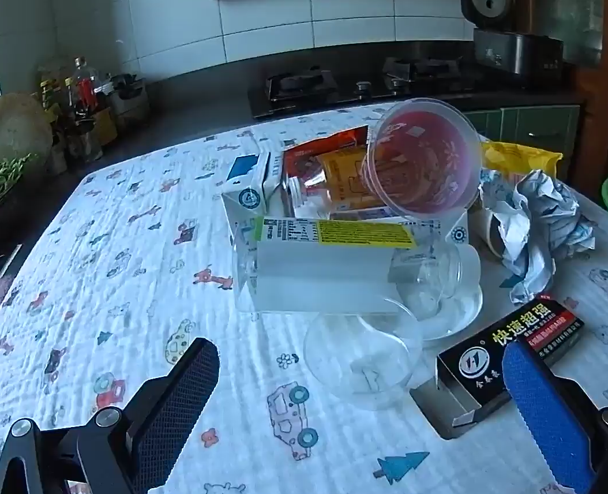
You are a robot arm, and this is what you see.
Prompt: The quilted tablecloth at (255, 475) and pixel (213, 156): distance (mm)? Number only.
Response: 542

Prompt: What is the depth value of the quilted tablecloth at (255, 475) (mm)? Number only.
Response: 174

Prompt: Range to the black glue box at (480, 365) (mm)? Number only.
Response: 186

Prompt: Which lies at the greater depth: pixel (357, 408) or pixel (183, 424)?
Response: pixel (357, 408)

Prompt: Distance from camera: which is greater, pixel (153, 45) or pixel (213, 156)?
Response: pixel (153, 45)

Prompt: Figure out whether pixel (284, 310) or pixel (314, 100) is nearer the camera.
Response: pixel (284, 310)

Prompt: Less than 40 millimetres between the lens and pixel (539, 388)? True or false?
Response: false

